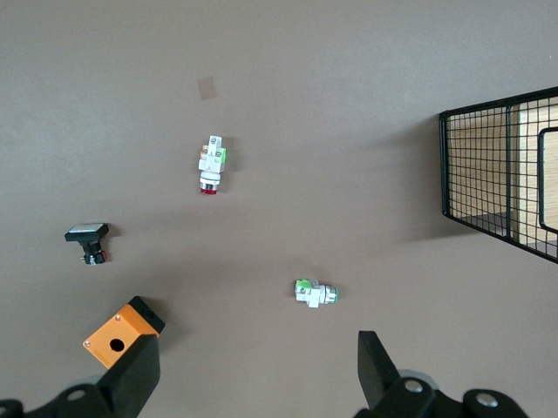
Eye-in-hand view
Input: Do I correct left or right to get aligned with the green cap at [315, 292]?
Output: right
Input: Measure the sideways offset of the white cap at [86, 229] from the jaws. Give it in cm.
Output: 28.1 cm to the left
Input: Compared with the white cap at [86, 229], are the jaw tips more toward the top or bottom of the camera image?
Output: bottom
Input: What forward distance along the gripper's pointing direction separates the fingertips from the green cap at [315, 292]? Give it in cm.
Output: approximately 34.4 cm
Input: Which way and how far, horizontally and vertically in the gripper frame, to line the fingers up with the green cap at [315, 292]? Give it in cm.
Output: 6.1 cm to the right, 8.9 cm down
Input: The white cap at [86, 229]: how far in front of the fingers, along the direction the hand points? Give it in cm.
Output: approximately 33.8 cm
